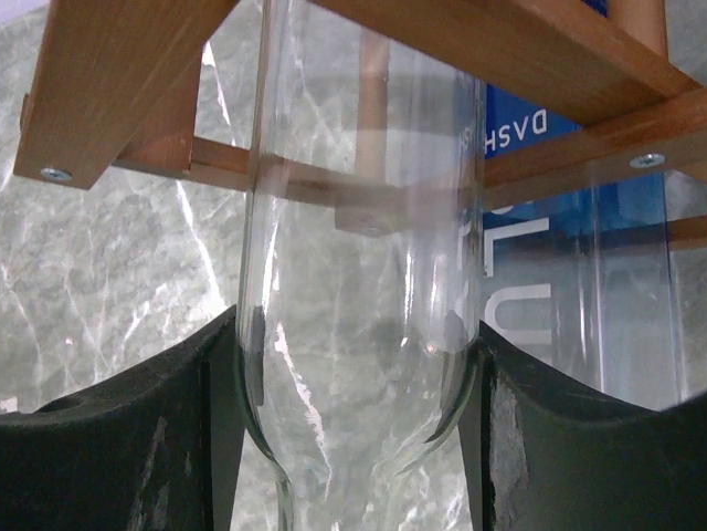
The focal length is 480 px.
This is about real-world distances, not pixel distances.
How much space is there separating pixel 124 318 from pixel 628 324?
27.3 centimetres

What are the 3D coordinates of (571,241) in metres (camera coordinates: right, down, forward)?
(0.074, -0.008, 0.158)

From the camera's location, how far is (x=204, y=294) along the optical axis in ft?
0.955

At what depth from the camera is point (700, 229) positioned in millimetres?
178

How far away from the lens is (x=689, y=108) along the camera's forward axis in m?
0.094

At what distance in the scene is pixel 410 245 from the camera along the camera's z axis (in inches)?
4.58

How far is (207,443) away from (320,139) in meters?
0.073

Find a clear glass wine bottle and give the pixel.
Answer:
[362,220]

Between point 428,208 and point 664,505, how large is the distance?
0.271 ft

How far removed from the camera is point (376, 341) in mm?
117

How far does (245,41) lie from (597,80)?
0.908ft

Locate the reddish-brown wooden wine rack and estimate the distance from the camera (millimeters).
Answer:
[519,45], 83 millimeters

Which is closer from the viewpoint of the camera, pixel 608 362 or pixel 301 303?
pixel 301 303

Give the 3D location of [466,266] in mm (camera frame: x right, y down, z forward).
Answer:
(29, 0, 122)

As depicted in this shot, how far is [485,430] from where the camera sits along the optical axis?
108mm

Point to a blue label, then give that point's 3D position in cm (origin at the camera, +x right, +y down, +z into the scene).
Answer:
[556, 212], at (7.0, -1.8, 16.1)

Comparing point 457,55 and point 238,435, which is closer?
point 457,55

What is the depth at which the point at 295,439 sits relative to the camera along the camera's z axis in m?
0.121

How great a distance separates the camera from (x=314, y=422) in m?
0.120

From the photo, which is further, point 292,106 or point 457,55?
point 292,106
